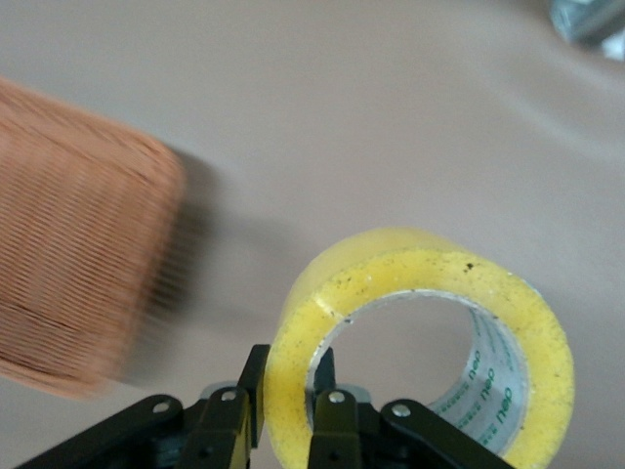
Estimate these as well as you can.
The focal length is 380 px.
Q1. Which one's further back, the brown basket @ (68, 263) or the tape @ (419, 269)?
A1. The brown basket

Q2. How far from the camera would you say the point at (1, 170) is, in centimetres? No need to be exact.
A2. 38 cm

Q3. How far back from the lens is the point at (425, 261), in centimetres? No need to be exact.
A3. 12 cm

